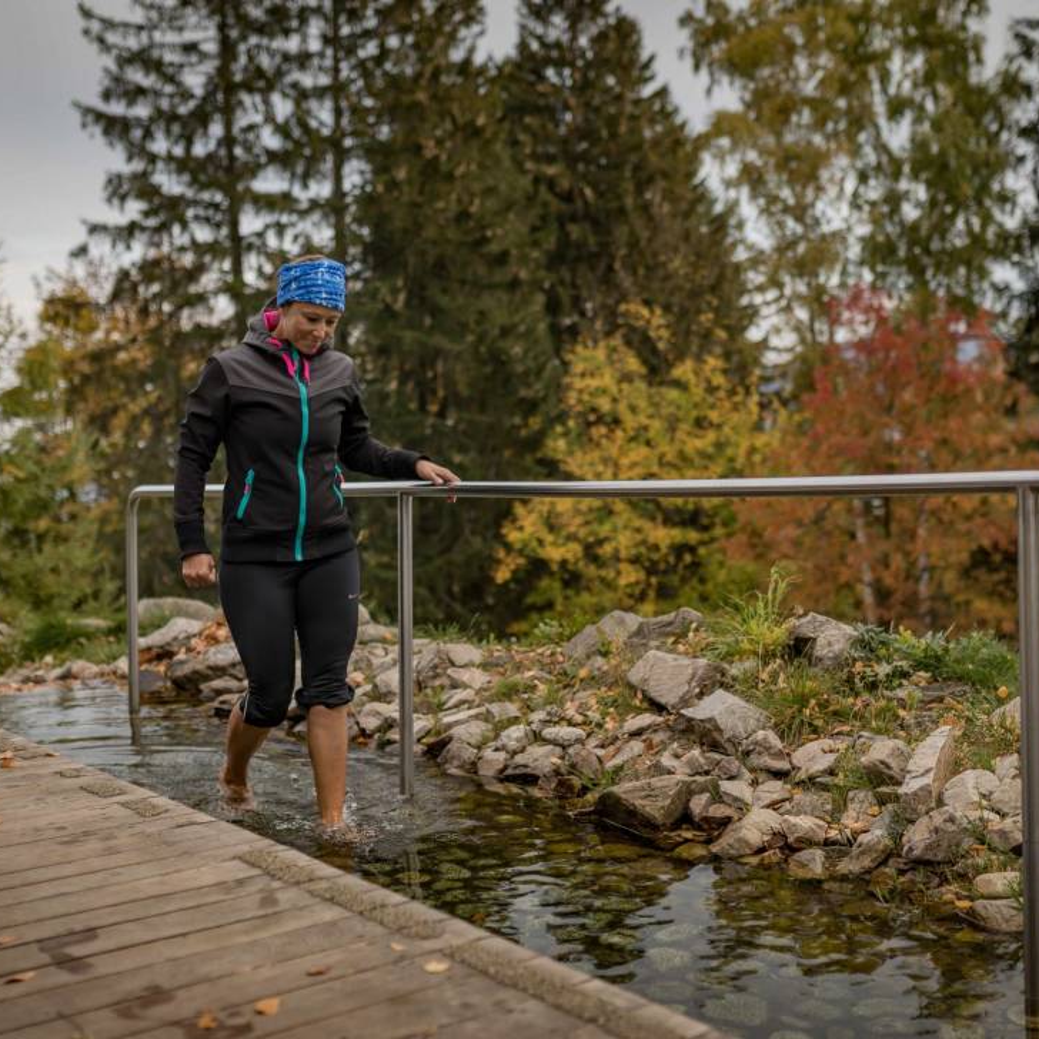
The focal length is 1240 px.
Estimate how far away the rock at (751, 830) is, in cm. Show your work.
Edge pixels: (710, 847), (782, 821)
Physical size ≈ 26.1 cm
Size in the image = √((782 − 710)² + (847 − 821)²) = 77 px
Depth = focal length × physical size / size in the image = 1240 × 26.1 / 77 = 420.3 cm
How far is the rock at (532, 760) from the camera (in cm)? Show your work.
Edge pixels: (502, 771), (561, 764)
Physical size ≈ 25.6 cm
Size in the image = √((561 − 502)² + (771 − 764)²) = 59 px
Depth = focal length × physical size / size in the image = 1240 × 25.6 / 59 = 538.0 cm
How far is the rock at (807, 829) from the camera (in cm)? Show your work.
Edge pixels: (782, 830), (827, 830)
Physical size ≈ 15.5 cm
Size in the image = 827 − 782 = 45 px
Depth = focal length × physical size / size in the image = 1240 × 15.5 / 45 = 427.1 cm
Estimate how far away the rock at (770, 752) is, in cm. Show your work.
Edge pixels: (742, 752), (789, 752)
Physical size ≈ 18.2 cm
Size in the image = 789 − 742 = 47 px
Depth = focal length × physical size / size in the image = 1240 × 18.2 / 47 = 480.2 cm
